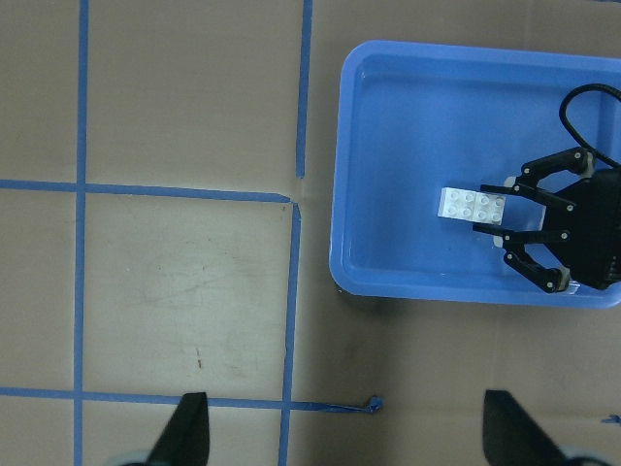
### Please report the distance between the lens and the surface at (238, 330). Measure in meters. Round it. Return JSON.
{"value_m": 0.51}

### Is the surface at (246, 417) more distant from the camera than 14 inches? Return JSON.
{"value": true}

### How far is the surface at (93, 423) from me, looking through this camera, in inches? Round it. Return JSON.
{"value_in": 20}

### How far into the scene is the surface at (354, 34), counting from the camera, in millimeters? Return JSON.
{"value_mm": 485}

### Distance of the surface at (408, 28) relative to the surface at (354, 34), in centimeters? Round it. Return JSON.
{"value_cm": 6}

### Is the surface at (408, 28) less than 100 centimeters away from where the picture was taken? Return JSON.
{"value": true}

